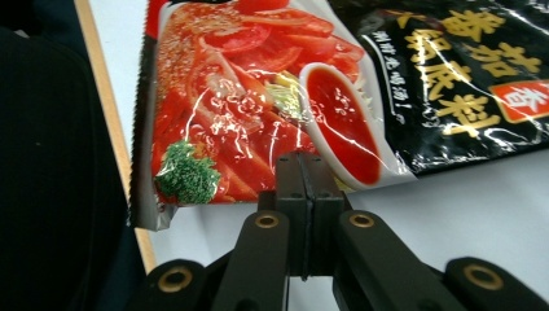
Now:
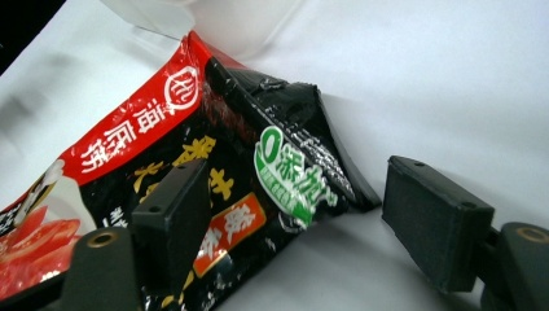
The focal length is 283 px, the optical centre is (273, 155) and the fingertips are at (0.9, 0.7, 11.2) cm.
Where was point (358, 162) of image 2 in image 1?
out of view
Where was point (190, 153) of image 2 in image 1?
[464, 21]
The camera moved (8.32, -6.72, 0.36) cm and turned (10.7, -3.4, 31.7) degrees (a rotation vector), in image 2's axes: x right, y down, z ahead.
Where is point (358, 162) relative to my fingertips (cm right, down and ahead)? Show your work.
Match in image 1: out of view, so can't triangulate
Depth ≈ 12.1 cm
Right of the camera = (x − centre x) × depth / focal length = (358 − 273) × 12.1 / 283 = 3.6 cm
Down from the camera = (y − centre y) × depth / focal length = (162 − 155) × 12.1 / 283 = 0.3 cm
Offset = (right, down, depth) − fingertips = (3.6, 0.3, 12.1) − (0.9, 0.7, 11.2) = (2.7, -0.4, 0.9) cm
Between the fingers? maybe
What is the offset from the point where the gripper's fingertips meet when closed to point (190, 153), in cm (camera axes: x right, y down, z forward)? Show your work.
Match in image 1: (464, 21)
Lens distortion: small
Corrected for the turn = (464, 21) rotated by (-10.7, 3.4, -31.7) degrees = (388, -1)
Shift in x = 388 − 190 = 198 px
Pixels from centre = 388 − 273 = 115 px
Depth = (focal length × move right − pixels from centre × move ahead) / shift = (283 × 8.32 − 115 × 0.36) / 198 = (2354.56 − 41.4) / 198 = 2313.16 / 198 = 11.7 cm
Right of the camera = (x − centre x) × depth / focal length = (190 − 273) × 11.7 / 283 = -3.4 cm
Down from the camera = (y − centre y) × depth / focal length = (153 − 155) × 11.7 / 283 = -0.1 cm
Offset = (right, down, depth) − fingertips = (-3.4, -0.1, 11.7) − (0.9, 0.7, 11.2) = (-4.3, -0.8, 0.5) cm
Between the fingers? maybe
